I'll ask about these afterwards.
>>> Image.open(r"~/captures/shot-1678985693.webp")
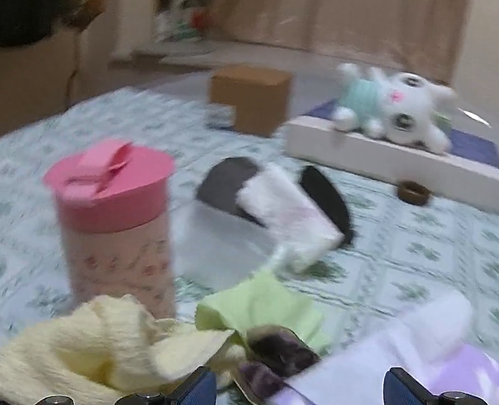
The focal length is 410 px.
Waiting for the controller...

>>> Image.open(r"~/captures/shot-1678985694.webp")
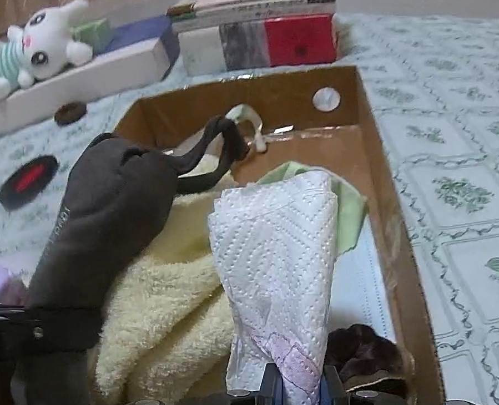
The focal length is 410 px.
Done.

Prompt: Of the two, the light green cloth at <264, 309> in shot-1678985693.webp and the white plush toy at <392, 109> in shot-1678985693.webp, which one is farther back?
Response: the white plush toy

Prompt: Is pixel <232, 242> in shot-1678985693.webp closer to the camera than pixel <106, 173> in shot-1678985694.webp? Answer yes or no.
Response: no

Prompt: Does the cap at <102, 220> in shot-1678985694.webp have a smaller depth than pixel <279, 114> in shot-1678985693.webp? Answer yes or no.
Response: yes

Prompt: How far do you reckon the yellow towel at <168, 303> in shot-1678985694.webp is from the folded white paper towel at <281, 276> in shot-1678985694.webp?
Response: approximately 59 mm

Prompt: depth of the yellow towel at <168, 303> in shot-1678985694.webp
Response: approximately 171 mm

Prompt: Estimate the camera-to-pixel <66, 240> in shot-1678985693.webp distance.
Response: approximately 263 mm

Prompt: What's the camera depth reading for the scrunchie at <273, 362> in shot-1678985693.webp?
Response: approximately 237 mm

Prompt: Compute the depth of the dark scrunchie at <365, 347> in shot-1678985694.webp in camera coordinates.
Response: approximately 178 mm

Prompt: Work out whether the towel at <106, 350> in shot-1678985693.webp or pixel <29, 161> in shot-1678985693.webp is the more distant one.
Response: pixel <29, 161> in shot-1678985693.webp

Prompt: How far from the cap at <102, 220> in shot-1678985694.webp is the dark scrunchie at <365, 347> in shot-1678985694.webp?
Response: approximately 130 mm

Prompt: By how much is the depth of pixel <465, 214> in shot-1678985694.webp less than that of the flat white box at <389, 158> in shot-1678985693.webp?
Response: 309 mm

